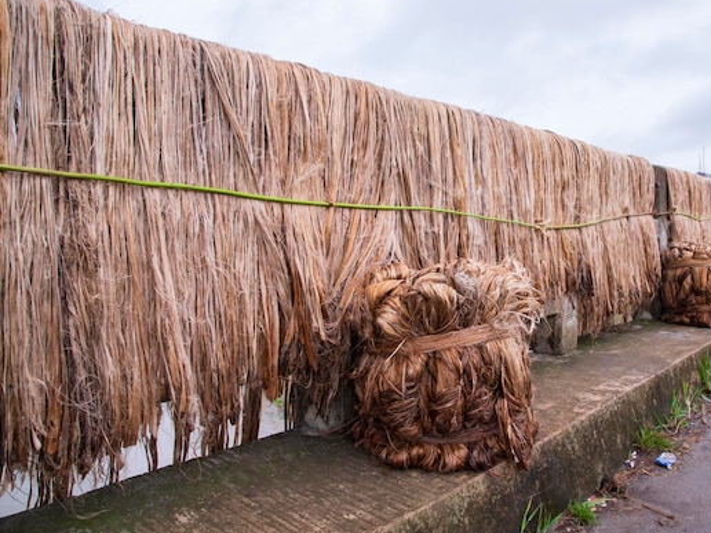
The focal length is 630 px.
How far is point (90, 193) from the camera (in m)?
1.302
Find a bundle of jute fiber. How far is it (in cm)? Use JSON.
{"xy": [448, 367], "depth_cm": 147.4}
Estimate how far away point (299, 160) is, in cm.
166.1
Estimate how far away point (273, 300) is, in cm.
156.4
